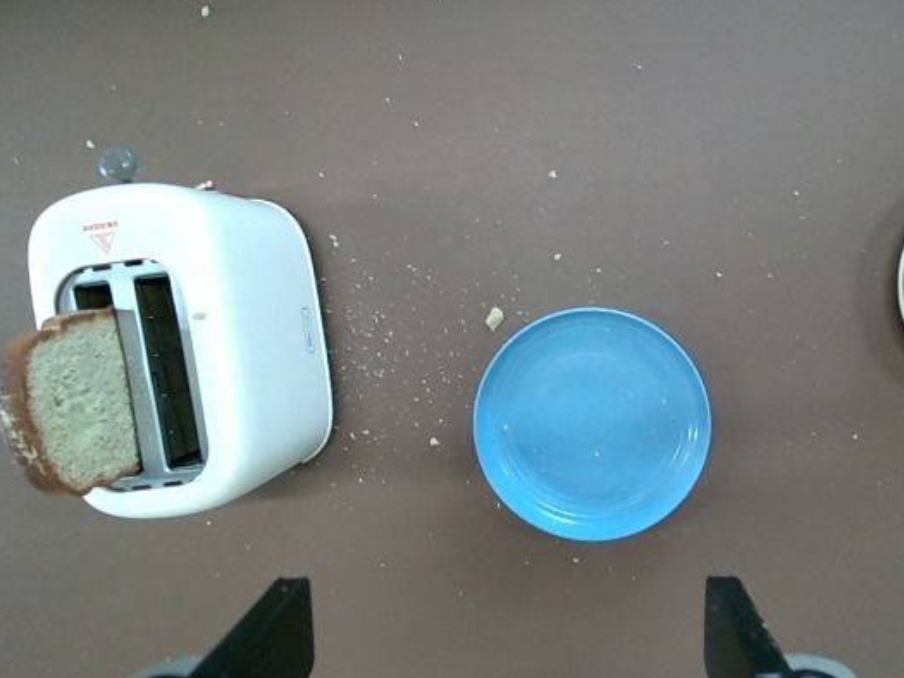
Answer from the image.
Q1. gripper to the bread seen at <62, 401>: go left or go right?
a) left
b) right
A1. a

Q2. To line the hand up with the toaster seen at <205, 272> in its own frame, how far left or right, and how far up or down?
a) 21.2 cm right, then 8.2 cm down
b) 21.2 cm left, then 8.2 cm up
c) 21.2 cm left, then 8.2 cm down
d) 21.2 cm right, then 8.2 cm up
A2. b

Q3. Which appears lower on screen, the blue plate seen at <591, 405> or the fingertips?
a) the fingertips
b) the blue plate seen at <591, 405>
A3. a

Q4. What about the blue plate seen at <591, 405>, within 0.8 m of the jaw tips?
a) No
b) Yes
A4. b

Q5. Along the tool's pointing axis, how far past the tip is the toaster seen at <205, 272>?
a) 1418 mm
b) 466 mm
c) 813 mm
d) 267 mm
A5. d

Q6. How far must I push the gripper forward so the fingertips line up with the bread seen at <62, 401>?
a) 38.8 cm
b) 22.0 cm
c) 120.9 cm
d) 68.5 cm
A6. b

